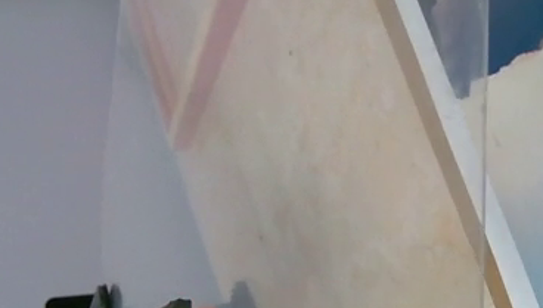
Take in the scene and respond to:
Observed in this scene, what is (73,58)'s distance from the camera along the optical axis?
915 mm

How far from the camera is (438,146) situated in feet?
0.833

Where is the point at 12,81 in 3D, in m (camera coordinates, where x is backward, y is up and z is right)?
(-0.888, 0.086, -0.313)

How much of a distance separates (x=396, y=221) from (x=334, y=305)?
133 millimetres

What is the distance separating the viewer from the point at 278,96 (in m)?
0.433

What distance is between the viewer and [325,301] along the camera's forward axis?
43.8 cm

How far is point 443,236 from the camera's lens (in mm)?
270

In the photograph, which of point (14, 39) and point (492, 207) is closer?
point (492, 207)

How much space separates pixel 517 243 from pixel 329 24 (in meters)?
0.164

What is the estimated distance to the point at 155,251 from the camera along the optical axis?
847 millimetres

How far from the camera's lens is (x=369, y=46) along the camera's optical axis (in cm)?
29.8

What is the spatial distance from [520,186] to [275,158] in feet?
0.898

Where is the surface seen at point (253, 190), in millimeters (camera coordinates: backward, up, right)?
(-544, -31, -13)

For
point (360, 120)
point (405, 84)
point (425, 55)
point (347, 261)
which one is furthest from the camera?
point (347, 261)

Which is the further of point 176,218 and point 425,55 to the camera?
point 176,218

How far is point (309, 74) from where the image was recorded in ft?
1.229

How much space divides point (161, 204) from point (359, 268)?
535 millimetres

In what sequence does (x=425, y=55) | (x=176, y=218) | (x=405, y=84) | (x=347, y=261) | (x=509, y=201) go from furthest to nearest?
1. (x=176, y=218)
2. (x=347, y=261)
3. (x=405, y=84)
4. (x=425, y=55)
5. (x=509, y=201)

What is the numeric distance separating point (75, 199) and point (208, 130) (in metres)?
0.286

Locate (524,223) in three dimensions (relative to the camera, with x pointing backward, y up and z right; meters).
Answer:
(-0.208, -0.023, 0.087)

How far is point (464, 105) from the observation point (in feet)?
0.750

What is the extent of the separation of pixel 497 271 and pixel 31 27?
2.672 ft

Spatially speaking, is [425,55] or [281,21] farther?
[281,21]
